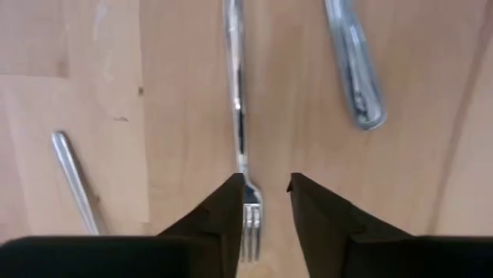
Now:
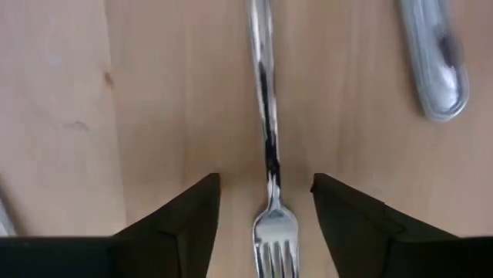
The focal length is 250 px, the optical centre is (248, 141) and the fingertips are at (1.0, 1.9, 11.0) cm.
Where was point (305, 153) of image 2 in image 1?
[267, 145]
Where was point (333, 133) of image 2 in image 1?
[288, 133]
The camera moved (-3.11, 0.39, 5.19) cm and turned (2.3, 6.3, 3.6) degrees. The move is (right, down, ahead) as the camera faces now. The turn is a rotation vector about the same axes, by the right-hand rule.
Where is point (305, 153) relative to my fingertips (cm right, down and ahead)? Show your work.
Same point in image 1: (267, 145)
Lens distortion: small
Without the rotation = (267, 145) rotated by (-2.3, -6.3, -3.6) degrees = (240, 155)
Shift in x = 240 - 305 = -65 px
Pixels from centre = 240 - 248 = -8 px
Depth = (focal length × move right - pixels from centre × move ahead) / shift = (250 × (-3.11) - (-8) × 5.19) / (-65) = (-777.5 - (-41.52)) / (-65) = -735.98 / (-65) = 11.3 cm
Right of the camera = (x - centre x) × depth / focal length = (305 - 248) × 11.3 / 250 = 2.6 cm
Down from the camera = (y - centre y) × depth / focal length = (153 - 141) × 11.3 / 250 = 0.5 cm
Offset = (right, down, depth) - fingertips = (2.6, 0.5, 11.3) - (1.0, 1.9, 11.0) = (1.6, -1.4, 0.3) cm
Between the fingers? maybe
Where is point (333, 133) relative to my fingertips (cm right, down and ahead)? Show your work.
Same point in image 1: (288, 133)
Lens distortion: small
Without the rotation = (288, 133) rotated by (-2.3, -6.3, -3.6) degrees = (260, 141)
Shift in x = 260 - 333 = -73 px
Pixels from centre = 260 - 248 = 12 px
Depth = (focal length × move right - pixels from centre × move ahead) / shift = (250 × (-3.11) - 12 × 5.19) / (-73) = (-777.5 - 62.28) / (-73) = -839.78 / (-73) = 11.5 cm
Right of the camera = (x - centre x) × depth / focal length = (333 - 248) × 11.5 / 250 = 3.9 cm
Down from the camera = (y - centre y) × depth / focal length = (133 - 141) × 11.5 / 250 = -0.4 cm
Offset = (right, down, depth) - fingertips = (3.9, -0.4, 11.5) - (1.0, 1.9, 11.0) = (2.9, -2.3, 0.5) cm
Between the fingers? no
